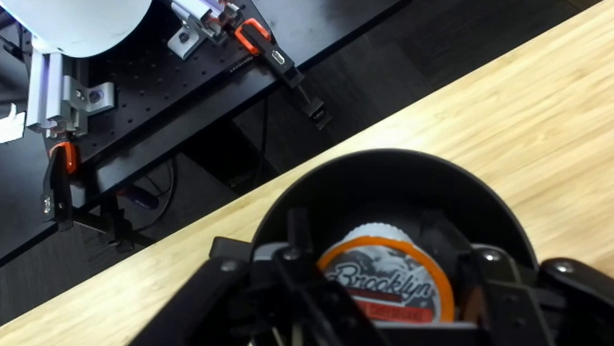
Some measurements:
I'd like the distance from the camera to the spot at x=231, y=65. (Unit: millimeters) 455 millimeters.
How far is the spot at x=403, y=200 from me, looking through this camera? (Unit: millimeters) 242 millimeters.
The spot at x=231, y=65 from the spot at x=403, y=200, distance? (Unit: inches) 11.4 inches.
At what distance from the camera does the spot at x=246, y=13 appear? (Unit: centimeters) 47.3 centimeters.
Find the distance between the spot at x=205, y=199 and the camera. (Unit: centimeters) 133.0 centimeters.
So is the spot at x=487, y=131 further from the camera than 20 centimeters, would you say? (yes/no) Yes.
